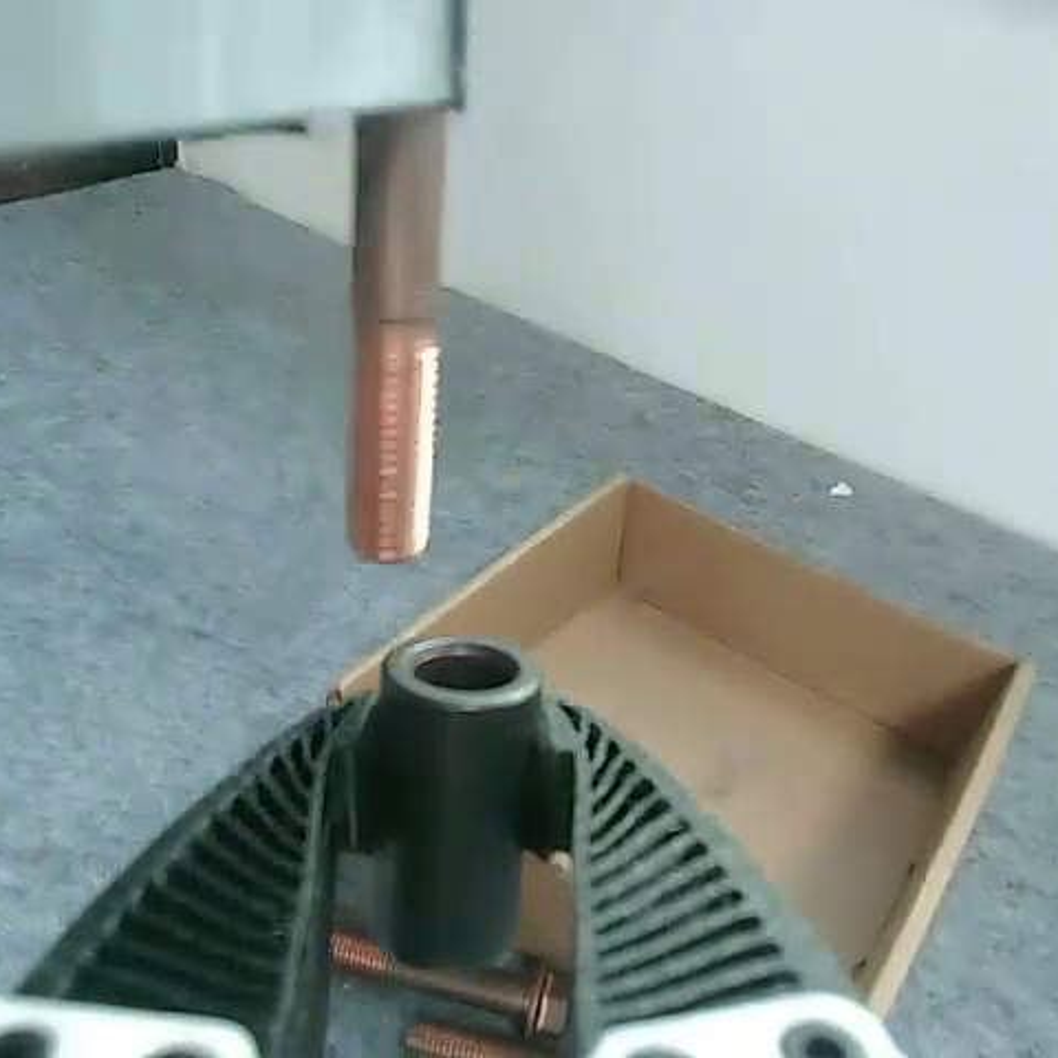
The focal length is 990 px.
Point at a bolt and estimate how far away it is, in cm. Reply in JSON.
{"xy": [532, 1001], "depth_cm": 24.8}
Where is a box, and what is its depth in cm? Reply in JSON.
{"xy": [825, 717], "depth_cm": 35.3}
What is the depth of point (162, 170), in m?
0.749
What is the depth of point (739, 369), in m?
0.526
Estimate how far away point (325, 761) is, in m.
0.109
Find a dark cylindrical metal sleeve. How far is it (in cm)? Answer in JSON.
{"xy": [452, 728], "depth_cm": 10.8}
